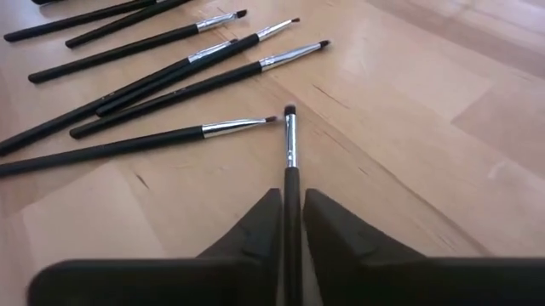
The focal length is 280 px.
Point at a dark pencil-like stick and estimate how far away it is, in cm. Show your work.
Location: (205, 25)
Endpoints: (30, 80), (245, 13)
Apparent size = sqrt((245 - 30)**2 + (80 - 13)**2) = 225 px
True size ~ 10.4 cm
Depth = focal length * true size / apparent size = 280 * 10.4 / 225 = 12.9 cm
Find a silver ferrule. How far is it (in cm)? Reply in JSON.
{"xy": [273, 60], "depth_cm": 12.6}
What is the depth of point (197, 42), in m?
0.13
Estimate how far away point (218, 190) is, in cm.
9.0
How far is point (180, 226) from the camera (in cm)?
8.3
